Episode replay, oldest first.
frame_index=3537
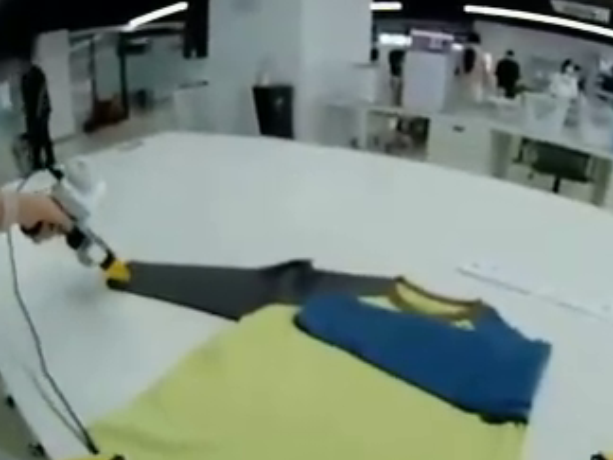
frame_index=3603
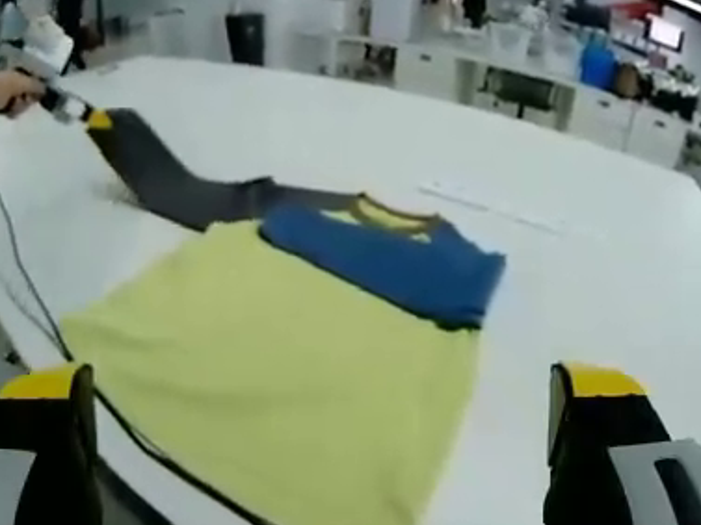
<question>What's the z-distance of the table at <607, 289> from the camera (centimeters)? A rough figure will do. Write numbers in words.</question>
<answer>Forty-five centimetres.</answer>
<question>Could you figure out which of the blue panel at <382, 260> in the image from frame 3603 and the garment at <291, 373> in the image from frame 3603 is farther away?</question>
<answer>The blue panel.</answer>
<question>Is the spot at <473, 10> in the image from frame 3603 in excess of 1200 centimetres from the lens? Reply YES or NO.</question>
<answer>NO.</answer>
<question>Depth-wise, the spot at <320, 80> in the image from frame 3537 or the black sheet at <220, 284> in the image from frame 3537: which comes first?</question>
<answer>The black sheet at <220, 284> in the image from frame 3537.</answer>
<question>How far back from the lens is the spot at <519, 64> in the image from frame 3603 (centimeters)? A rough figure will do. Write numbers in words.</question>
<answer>Two hundred three centimetres.</answer>
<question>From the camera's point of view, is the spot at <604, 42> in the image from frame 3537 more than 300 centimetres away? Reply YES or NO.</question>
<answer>YES.</answer>
